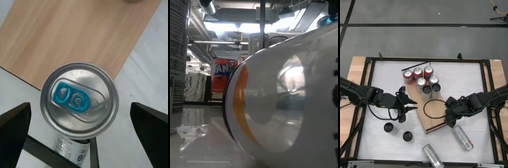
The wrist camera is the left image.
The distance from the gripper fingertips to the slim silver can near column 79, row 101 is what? 1.0 cm.
